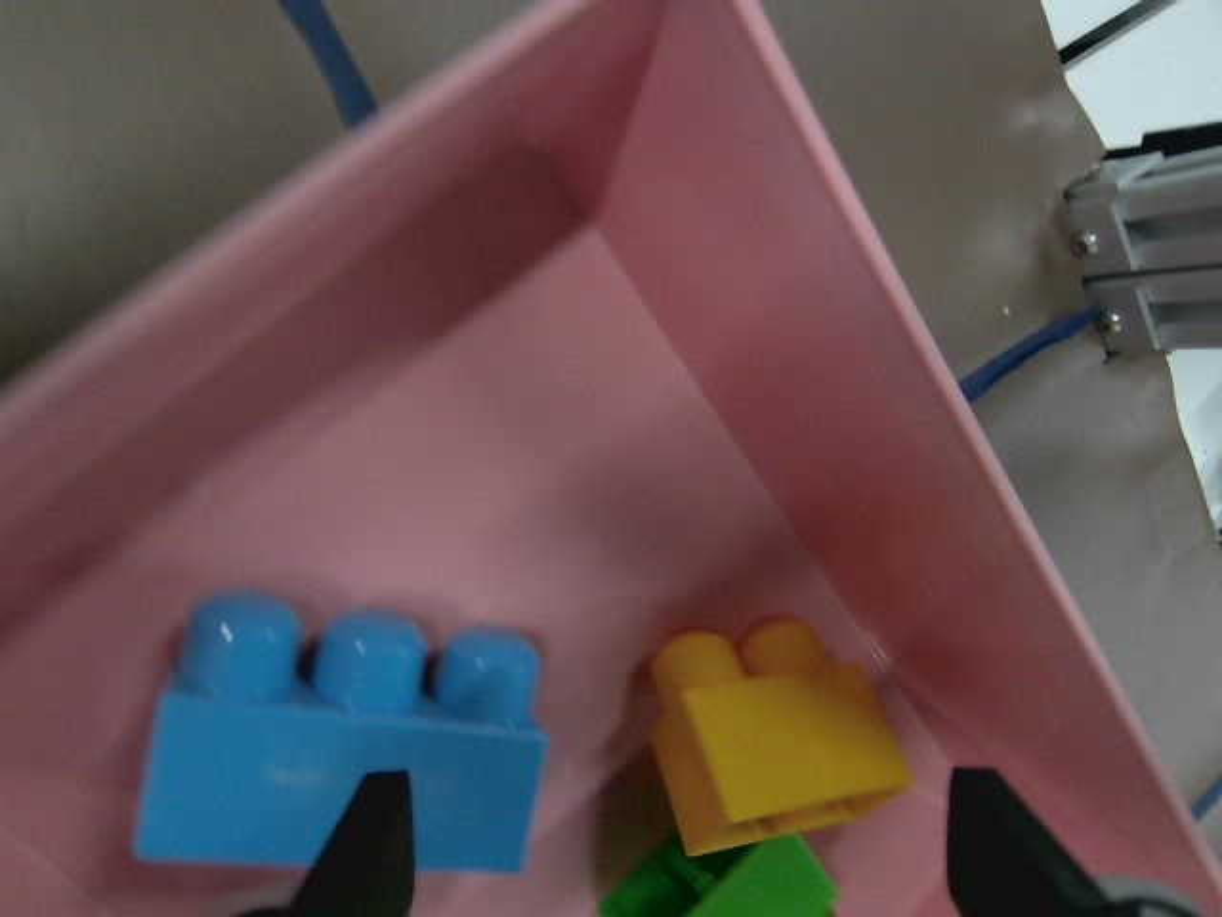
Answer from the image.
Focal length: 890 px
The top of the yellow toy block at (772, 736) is 50 mm above the tabletop.
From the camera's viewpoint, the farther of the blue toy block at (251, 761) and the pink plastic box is the pink plastic box.
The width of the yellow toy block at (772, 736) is 72 mm.
